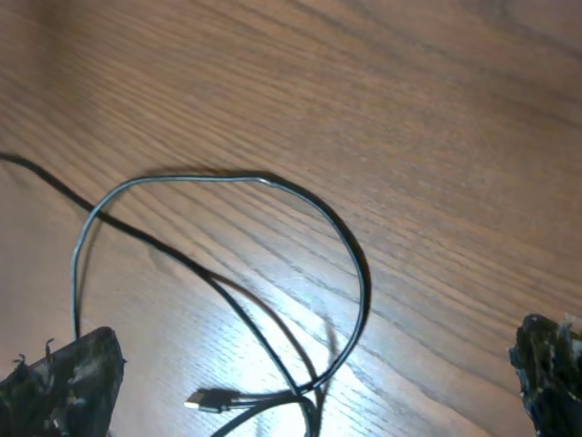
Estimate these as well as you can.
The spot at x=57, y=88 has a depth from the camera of 0.34 m.
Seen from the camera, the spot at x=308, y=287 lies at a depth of 0.27 m.
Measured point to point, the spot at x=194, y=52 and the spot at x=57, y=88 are 0.14 m apart.
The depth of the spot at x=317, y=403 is 0.27 m.
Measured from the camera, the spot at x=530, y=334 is 0.08 m away.
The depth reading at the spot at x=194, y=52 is 0.29 m.
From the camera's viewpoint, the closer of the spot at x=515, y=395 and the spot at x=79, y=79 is the spot at x=515, y=395.
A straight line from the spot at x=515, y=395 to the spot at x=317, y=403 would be 0.21 m long.
